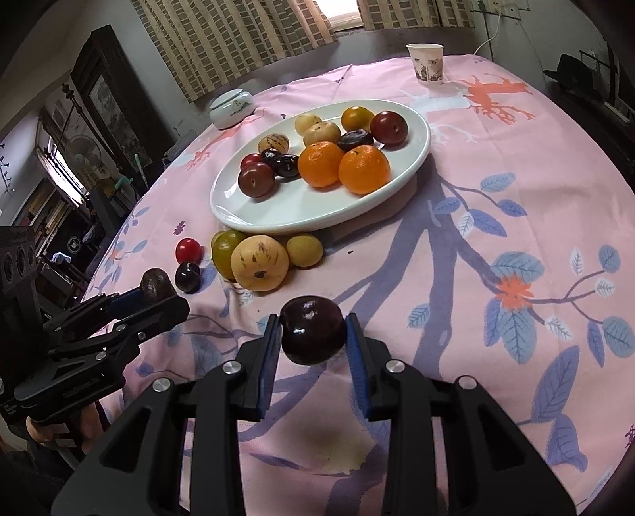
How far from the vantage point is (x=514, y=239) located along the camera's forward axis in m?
0.135

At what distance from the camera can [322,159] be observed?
0.685 feet

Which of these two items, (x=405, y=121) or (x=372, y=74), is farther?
(x=372, y=74)

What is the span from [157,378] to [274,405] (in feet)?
0.418

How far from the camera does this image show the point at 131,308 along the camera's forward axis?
0.498ft

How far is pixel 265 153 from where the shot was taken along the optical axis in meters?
0.269

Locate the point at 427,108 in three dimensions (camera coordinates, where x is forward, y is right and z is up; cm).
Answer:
(27.7, 16.4, 22.0)

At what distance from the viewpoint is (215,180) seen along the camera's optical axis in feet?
0.916

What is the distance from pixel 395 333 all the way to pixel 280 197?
179 mm

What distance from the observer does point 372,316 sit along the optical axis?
14.9 cm

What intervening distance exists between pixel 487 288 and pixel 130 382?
31.0 cm

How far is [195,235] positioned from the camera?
287 mm

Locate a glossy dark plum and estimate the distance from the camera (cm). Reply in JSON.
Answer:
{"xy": [312, 335], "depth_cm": 10.5}

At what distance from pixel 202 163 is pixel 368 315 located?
476 millimetres

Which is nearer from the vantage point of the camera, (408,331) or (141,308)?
(408,331)

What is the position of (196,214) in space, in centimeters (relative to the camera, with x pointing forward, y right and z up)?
(32.3, -17.2, 6.6)

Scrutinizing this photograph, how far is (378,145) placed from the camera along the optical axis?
0.248 m
